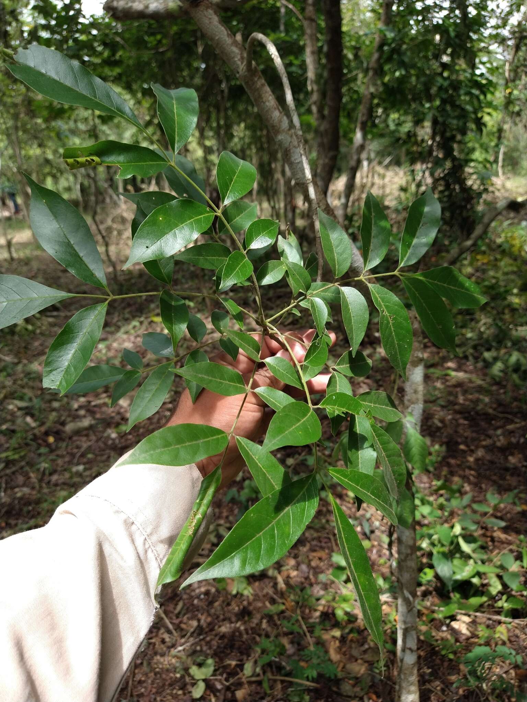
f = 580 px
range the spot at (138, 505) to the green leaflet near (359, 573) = 0.23 metres
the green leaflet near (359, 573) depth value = 0.40 metres
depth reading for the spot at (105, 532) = 0.53 metres
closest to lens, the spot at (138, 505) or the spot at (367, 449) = the spot at (367, 449)
